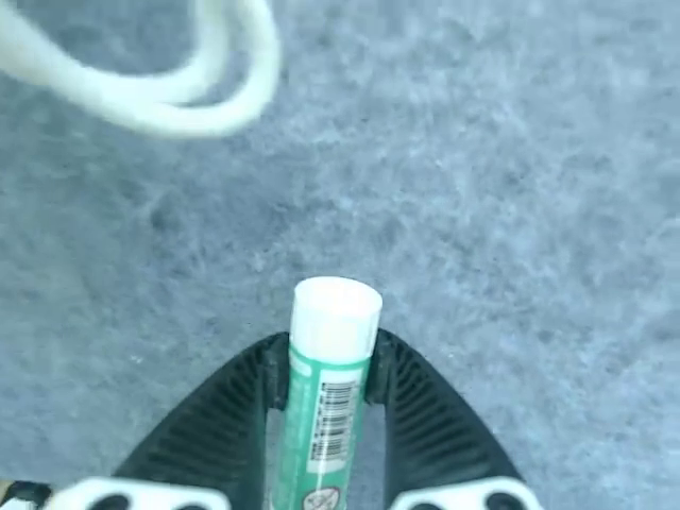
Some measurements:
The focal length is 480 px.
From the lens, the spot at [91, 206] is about 154 mm away.
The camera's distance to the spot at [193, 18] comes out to 132 mm.
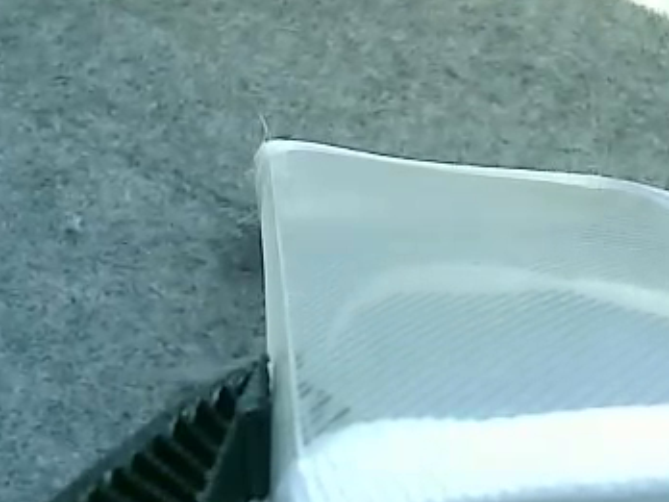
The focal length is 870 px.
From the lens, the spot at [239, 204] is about 306 mm away.
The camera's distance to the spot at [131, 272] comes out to 294 mm.
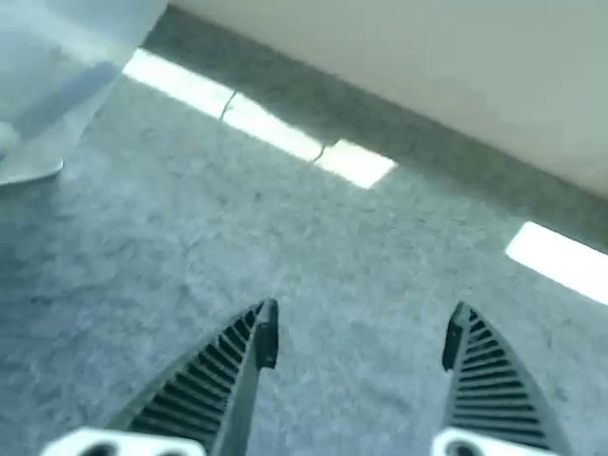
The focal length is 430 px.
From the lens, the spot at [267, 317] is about 121 mm away.
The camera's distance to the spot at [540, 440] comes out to 74 mm.
